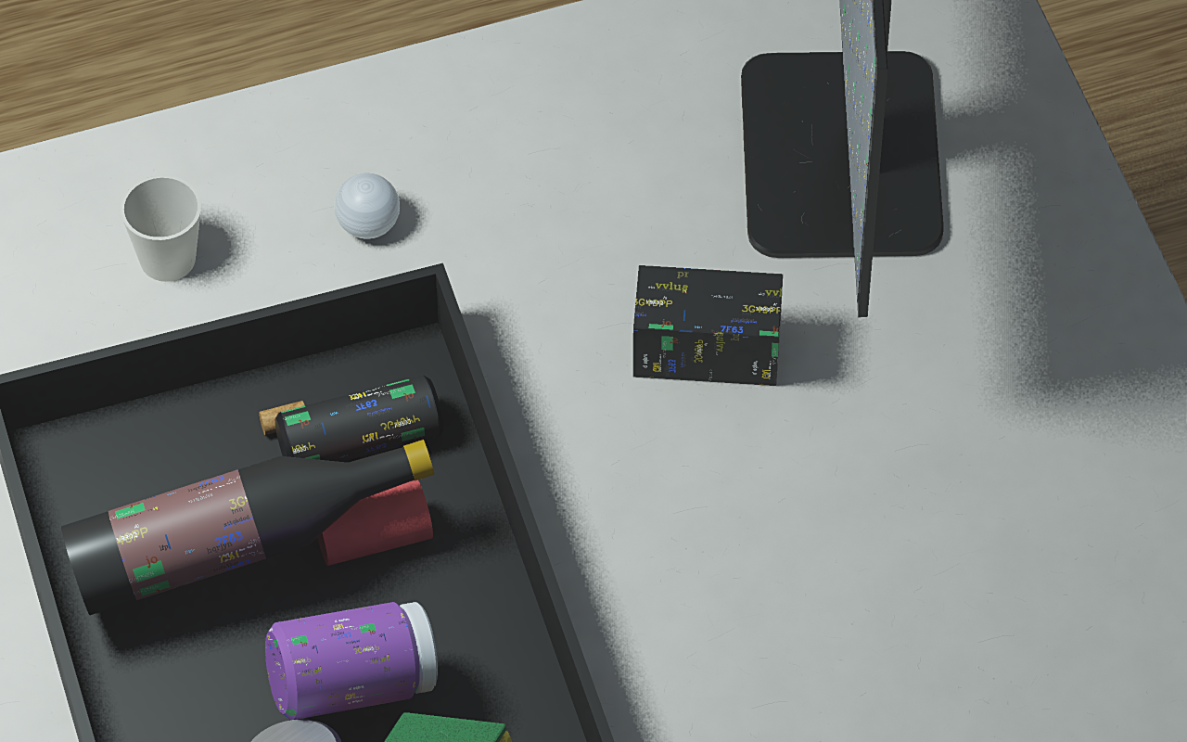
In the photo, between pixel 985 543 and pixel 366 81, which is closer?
pixel 985 543

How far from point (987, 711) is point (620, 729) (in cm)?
29.7

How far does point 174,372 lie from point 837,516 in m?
0.571

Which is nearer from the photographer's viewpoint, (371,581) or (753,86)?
(371,581)

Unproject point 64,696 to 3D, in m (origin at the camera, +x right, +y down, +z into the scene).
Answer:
(-0.430, 0.264, 3.762)

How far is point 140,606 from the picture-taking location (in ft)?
12.489

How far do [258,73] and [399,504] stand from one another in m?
1.195

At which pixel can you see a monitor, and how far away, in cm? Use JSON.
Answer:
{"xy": [837, 149], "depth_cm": 405.9}

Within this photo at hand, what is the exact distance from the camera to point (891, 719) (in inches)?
147.58

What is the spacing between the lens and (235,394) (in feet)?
12.874

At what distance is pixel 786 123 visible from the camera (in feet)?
13.370

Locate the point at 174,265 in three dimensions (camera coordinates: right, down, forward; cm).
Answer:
(-35.9, -9.0, 397.1)

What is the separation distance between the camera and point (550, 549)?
384.0cm

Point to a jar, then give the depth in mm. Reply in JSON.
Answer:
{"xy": [350, 659], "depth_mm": 3661}

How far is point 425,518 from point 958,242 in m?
0.552

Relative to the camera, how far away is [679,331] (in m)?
3.874

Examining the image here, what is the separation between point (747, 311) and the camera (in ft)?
12.744

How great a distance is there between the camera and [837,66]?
411.1 cm
